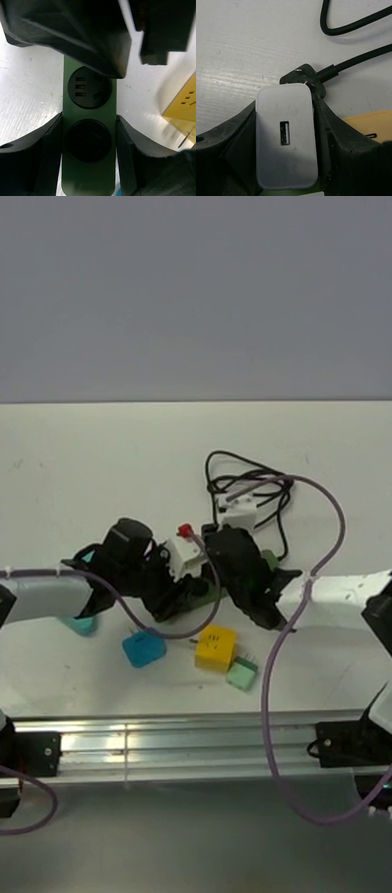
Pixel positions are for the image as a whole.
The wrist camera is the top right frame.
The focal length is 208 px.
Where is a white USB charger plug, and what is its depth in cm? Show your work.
Position in the image: (284, 133)
Edge pixels: (284, 84), (287, 188)
Size in pixels = √((287 − 284)² + (188 − 84)²) = 104 px
Physical size ≈ 5.4 cm
Distance = focal length × physical size / size in pixels = 208 × 5.4 / 104 = 10.8 cm
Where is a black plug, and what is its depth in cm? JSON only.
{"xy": [306, 76], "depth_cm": 17.8}
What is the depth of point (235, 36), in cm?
21.2
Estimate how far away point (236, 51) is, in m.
0.209
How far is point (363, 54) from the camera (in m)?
0.188
